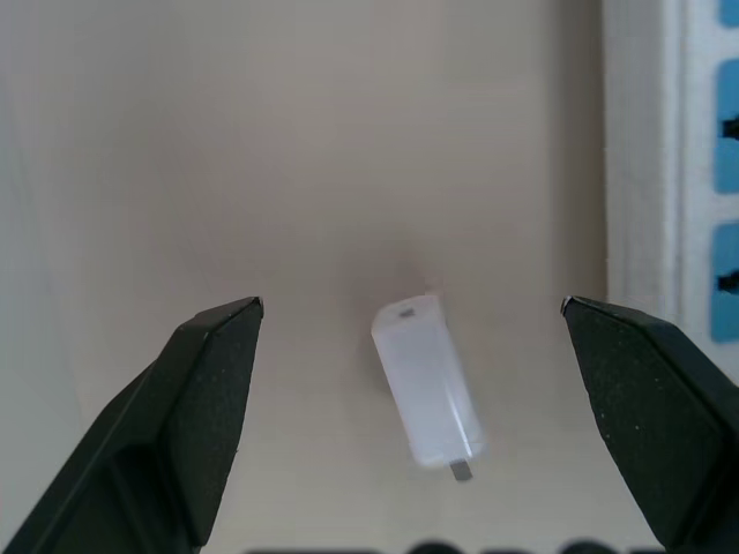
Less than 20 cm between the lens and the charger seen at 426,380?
yes
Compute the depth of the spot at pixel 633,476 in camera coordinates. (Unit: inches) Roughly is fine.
I'd estimate 3 in.
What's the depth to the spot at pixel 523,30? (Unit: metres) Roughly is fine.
About 0.14 m from the camera.
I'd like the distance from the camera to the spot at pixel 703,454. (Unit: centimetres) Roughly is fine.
6 cm, roughly.
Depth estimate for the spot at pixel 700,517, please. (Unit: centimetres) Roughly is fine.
The camera is 6 cm from the spot at pixel 700,517.
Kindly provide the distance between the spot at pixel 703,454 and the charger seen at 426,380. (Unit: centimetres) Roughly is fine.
8 cm or so.
